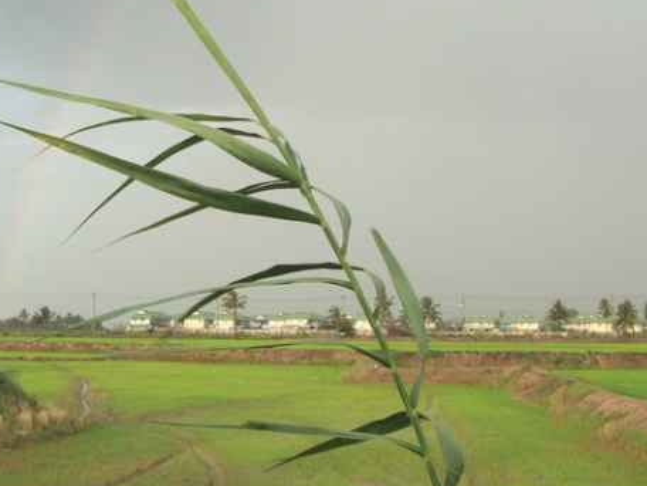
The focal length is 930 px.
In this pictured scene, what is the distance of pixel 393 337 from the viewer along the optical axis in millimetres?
56388

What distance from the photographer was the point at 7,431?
500 inches

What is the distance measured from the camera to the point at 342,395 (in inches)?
904

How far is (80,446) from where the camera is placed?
12943mm

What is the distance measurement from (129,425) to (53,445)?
3083 mm

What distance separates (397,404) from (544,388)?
24.0 ft

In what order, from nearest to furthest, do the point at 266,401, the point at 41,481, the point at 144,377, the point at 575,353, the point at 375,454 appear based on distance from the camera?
the point at 41,481 < the point at 375,454 < the point at 266,401 < the point at 144,377 < the point at 575,353

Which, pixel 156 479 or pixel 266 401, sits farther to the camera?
pixel 266 401

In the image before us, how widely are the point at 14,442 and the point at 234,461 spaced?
303 cm

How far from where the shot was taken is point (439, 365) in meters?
33.6

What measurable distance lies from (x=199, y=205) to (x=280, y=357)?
40.7 m

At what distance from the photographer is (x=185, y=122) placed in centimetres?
104

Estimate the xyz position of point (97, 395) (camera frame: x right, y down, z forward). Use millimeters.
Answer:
(-5360, 3607, 21739)

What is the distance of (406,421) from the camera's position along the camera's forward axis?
1197 mm

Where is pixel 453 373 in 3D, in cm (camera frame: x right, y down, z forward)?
(420, 425, 3146)

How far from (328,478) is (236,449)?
124 inches

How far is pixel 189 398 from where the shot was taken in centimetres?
2133

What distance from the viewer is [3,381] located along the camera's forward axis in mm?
15207

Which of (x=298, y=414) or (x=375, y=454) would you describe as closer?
(x=375, y=454)

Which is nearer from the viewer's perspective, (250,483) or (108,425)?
(250,483)

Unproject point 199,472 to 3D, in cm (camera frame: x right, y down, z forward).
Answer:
(-154, 281, 1151)

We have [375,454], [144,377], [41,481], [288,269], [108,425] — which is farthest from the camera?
[144,377]

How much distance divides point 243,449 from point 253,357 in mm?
30413
